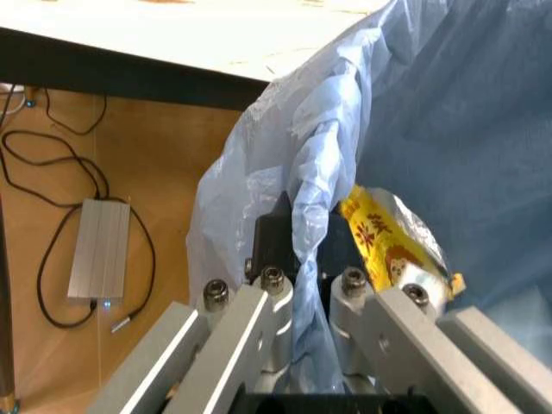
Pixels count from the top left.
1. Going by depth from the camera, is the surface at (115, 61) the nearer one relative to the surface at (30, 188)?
Yes.
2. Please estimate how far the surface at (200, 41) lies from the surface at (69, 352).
~801 millimetres.
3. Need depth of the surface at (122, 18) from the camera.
~230 millimetres.
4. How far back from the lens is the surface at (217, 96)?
~283 millimetres.
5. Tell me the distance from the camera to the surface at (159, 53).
~232 millimetres.
